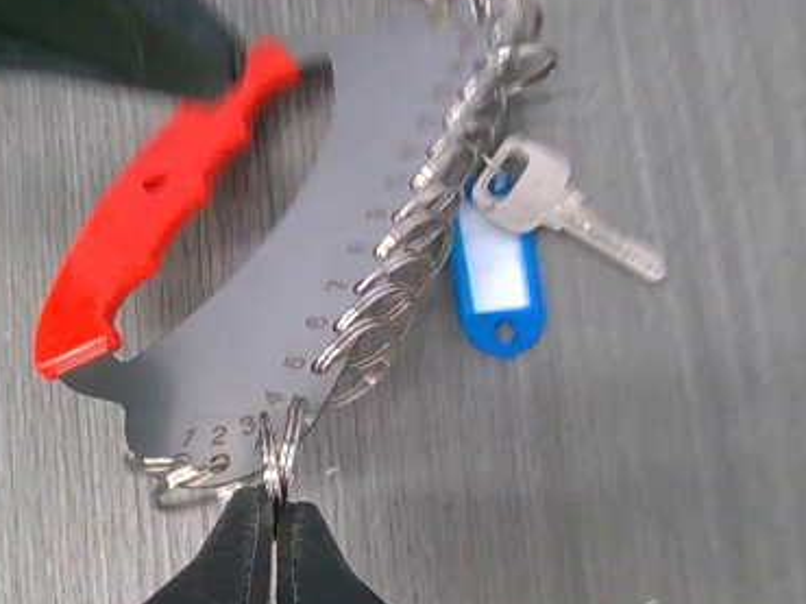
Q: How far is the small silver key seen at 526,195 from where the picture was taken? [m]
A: 0.220
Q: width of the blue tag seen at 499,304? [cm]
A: 2.1
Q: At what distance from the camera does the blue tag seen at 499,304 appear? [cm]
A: 21.8
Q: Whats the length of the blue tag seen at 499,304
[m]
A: 0.036
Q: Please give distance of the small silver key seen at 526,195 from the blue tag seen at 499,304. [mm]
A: 29
